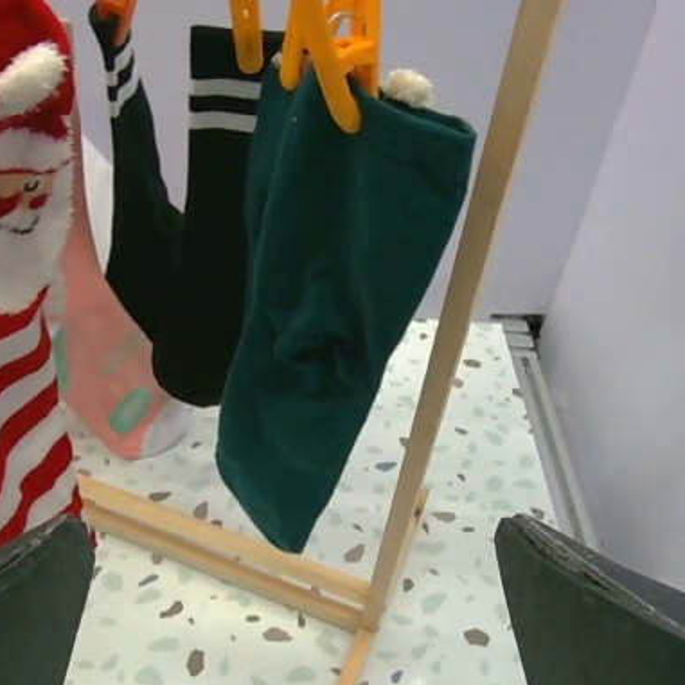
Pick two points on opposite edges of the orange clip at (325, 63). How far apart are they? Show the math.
Actual size ≈ 3.2 cm
Opposite edges: (283, 61), (378, 67)
Apparent size = √((378 − 283)² + (67 − 61)²) = 95 px
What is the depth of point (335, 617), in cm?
52.1
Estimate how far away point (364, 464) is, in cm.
64.7
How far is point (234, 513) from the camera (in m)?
0.60
